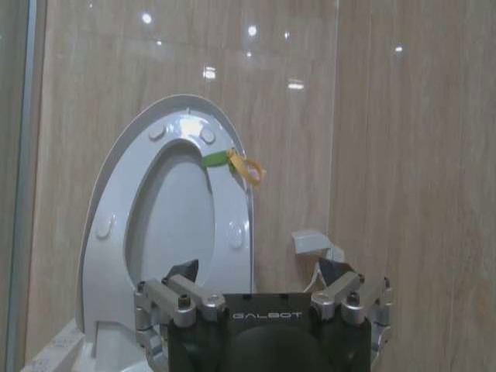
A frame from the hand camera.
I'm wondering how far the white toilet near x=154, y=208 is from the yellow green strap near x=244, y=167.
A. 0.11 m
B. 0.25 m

B. 0.25 m

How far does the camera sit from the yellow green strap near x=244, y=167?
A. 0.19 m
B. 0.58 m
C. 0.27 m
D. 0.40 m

B. 0.58 m

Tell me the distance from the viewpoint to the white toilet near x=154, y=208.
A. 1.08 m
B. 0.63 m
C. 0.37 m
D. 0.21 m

B. 0.63 m

